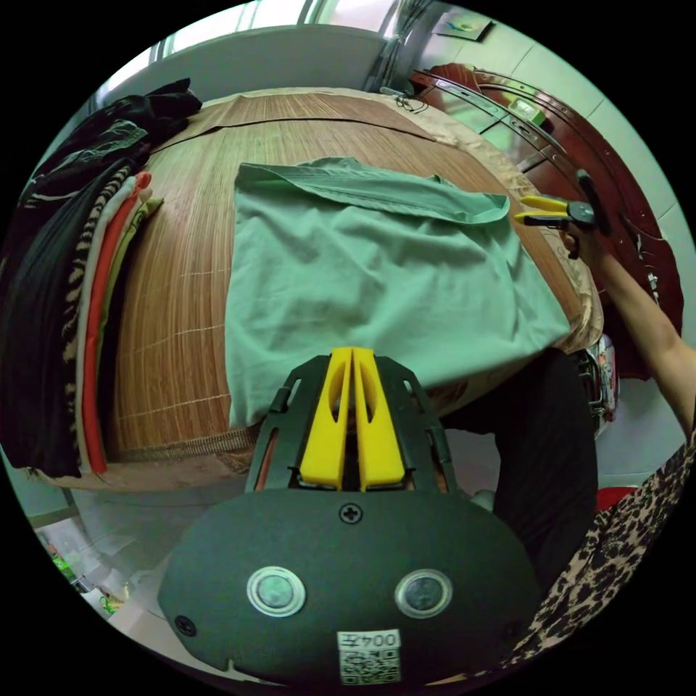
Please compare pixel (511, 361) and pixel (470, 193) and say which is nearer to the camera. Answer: Pixel (511, 361).
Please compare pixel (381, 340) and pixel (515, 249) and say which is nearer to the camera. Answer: Pixel (381, 340).
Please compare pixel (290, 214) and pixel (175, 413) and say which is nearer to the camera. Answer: Pixel (175, 413).
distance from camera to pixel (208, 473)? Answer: 20.1 cm.
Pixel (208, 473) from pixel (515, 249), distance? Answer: 73.0 cm.
